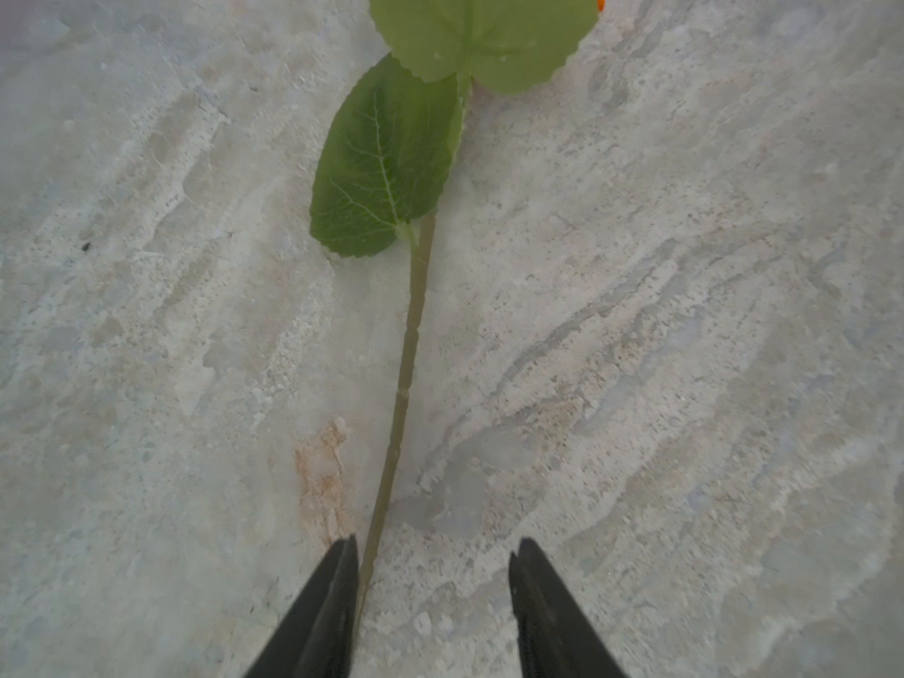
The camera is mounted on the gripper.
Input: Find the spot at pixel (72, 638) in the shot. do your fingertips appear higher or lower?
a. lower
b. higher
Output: b
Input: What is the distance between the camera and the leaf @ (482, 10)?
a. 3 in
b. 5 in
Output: b
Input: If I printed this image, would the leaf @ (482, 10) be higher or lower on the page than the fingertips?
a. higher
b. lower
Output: a
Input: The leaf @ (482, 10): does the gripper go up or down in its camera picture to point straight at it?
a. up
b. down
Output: a
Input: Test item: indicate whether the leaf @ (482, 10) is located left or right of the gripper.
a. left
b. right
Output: b
